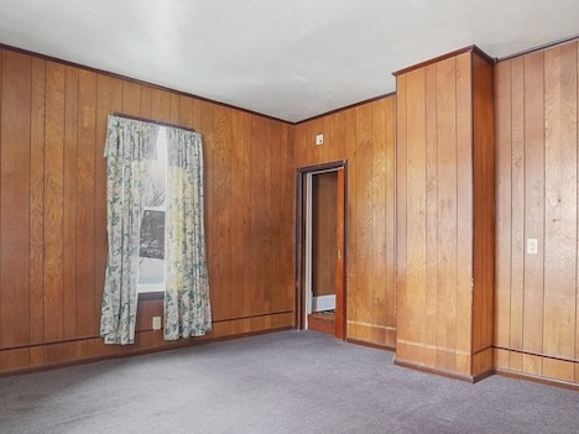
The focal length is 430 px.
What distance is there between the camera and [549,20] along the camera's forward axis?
3.16m

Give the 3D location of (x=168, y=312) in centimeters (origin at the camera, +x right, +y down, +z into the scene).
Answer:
(-127, 102, 461)

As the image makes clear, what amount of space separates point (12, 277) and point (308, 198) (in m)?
3.48

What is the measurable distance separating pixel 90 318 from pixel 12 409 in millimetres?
1255

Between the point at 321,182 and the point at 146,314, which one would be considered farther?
the point at 321,182

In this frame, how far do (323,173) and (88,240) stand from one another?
337cm

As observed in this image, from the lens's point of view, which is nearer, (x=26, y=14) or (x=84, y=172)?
(x=26, y=14)

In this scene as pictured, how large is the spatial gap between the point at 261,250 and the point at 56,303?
239cm

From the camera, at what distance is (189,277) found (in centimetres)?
477

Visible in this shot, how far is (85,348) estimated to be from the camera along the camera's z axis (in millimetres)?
4193

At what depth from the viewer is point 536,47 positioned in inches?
141

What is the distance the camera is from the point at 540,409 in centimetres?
285

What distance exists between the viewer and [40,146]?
13.2ft

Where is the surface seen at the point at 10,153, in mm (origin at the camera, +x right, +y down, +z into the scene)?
(-2401, -539, 3884)

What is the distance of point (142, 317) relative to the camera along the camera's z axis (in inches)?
179

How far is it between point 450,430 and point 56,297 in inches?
139

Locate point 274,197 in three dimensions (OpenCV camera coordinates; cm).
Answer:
(-20, -26, 577)

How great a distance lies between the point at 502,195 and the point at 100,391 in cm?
376

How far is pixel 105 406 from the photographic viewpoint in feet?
10.1

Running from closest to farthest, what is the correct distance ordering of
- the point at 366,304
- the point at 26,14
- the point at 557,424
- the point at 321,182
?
the point at 557,424, the point at 26,14, the point at 366,304, the point at 321,182

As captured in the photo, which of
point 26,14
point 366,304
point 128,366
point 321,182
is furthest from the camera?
point 321,182

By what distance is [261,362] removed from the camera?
414cm

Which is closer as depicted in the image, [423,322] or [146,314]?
[423,322]
